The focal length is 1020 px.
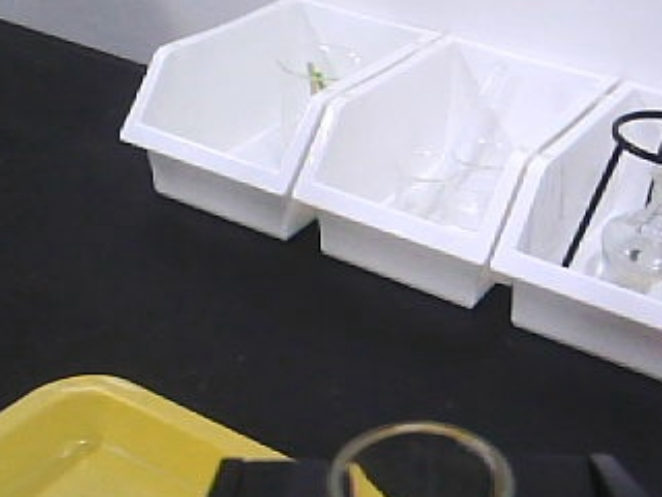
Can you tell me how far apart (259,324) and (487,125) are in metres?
0.298

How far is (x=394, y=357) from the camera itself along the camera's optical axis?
657 millimetres

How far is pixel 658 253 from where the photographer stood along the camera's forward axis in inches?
27.01

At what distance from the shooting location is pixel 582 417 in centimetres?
61.2

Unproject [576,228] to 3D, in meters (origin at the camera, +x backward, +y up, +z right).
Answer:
(-0.697, 0.014, 0.170)

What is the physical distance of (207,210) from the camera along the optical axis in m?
0.808

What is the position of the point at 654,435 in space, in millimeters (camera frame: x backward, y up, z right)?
(-600, -112, 194)

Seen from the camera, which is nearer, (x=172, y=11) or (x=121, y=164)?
(x=121, y=164)

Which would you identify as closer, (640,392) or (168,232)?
(640,392)

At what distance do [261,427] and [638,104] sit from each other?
1.280ft

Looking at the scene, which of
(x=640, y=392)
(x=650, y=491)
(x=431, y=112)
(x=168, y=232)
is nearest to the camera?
(x=650, y=491)

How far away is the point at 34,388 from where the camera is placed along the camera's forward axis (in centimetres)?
62.1

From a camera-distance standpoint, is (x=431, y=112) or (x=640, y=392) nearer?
(x=640, y=392)

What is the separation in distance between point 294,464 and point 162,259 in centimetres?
64.2

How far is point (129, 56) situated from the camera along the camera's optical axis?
1082 mm

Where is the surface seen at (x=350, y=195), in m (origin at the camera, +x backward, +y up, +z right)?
(-0.705, 0.036, 0.014)

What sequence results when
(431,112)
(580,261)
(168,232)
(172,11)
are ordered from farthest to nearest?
(172,11)
(431,112)
(168,232)
(580,261)

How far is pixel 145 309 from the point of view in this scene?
27.40 inches

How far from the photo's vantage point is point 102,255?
752 mm

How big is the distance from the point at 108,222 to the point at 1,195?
0.094m

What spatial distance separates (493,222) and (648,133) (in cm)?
13.3

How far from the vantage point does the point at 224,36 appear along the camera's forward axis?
2.778 ft

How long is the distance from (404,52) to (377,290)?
220 millimetres
